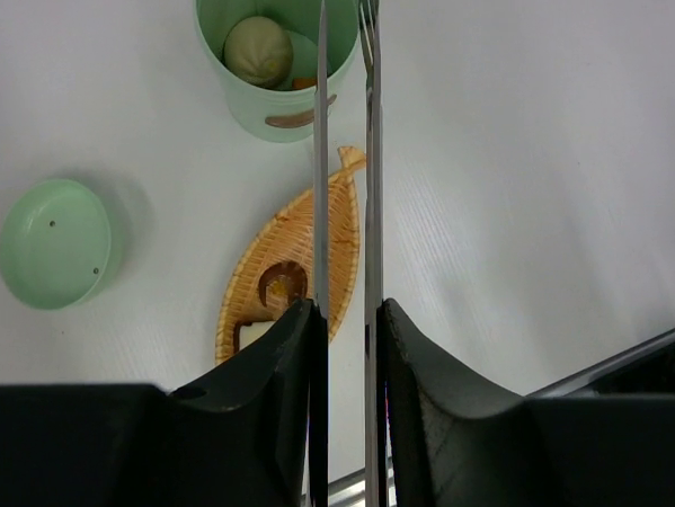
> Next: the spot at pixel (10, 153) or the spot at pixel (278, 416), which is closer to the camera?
From the camera's viewpoint, the closer of the spot at pixel (10, 153) and the spot at pixel (278, 416) is the spot at pixel (278, 416).
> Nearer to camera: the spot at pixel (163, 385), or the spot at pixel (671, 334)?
In this photo, of the spot at pixel (163, 385) and the spot at pixel (671, 334), the one closer to the camera is the spot at pixel (163, 385).
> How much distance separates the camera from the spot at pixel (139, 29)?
The distance between the lens and the spot at pixel (139, 29) is 0.40 metres.
